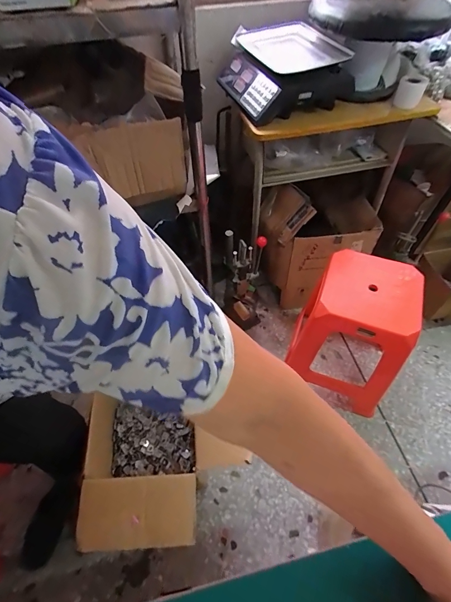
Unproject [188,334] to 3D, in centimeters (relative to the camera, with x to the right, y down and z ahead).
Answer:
(-2.3, 2.1, 20.0)

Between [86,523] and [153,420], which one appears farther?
[153,420]

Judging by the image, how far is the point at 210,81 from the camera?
1.127 metres

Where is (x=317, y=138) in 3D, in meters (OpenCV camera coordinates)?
(0.334, -0.589, 1.146)

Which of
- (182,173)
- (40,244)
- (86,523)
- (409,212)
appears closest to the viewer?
(40,244)

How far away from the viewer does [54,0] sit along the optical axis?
55.1 cm

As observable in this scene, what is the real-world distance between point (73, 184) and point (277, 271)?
119.5 cm

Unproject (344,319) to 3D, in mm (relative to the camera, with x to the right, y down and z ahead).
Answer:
(329, 50, 876)

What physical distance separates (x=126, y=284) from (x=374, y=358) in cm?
137.0

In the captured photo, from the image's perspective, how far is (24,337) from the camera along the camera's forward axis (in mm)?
175

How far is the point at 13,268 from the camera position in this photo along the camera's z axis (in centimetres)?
13.8

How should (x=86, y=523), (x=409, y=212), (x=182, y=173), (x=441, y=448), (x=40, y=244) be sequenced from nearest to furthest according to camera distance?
(x=40, y=244) < (x=86, y=523) < (x=182, y=173) < (x=441, y=448) < (x=409, y=212)

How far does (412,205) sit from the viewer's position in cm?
132.0

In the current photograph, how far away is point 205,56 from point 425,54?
0.738m

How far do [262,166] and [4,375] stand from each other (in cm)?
103.4

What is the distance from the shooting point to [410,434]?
1.132 meters

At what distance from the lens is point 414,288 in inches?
36.99

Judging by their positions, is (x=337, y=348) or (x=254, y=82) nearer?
(x=254, y=82)

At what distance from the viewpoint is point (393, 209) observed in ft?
4.465

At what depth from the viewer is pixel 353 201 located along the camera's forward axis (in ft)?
4.167

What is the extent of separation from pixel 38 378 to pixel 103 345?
6.7 cm

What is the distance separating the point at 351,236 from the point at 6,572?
154.6 centimetres

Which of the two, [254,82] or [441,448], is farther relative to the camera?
[441,448]
